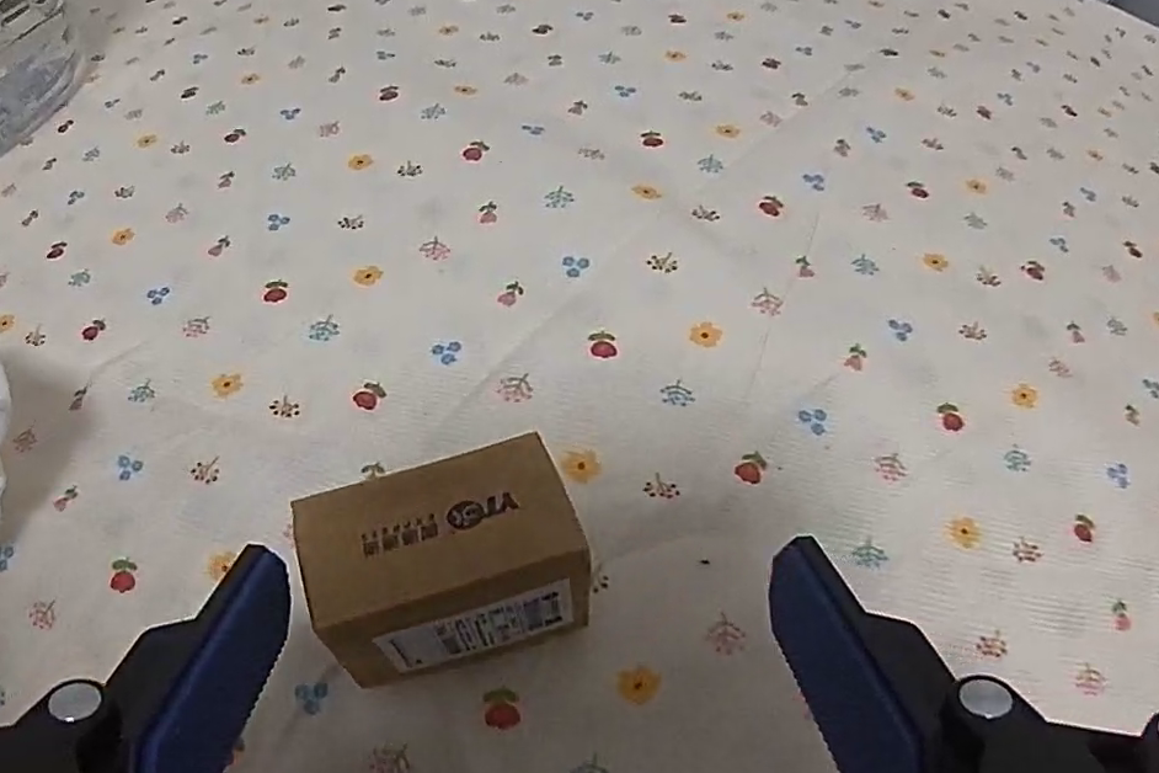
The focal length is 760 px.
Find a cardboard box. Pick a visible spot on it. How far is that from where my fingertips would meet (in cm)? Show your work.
Where the fingertips would meet: at (532, 554), depth: about 12.9 cm
Cardboard box: at (438, 571), depth: about 11.5 cm
Forward = object depth - fingertip depth = 11.5 - 12.9 = -1.4 cm
Right of the fingertips: about -1.5 cm
Down from the fingertips: about -0.1 cm
Total distance = sqrt(forward^2 + right^2 + down^2) = sqrt((-1.4)^2 + (-1.5)^2 + (-0.1)^2) = 2.1 cm
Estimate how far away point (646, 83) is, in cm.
25.2
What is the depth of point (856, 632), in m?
0.08
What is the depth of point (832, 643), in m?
0.09
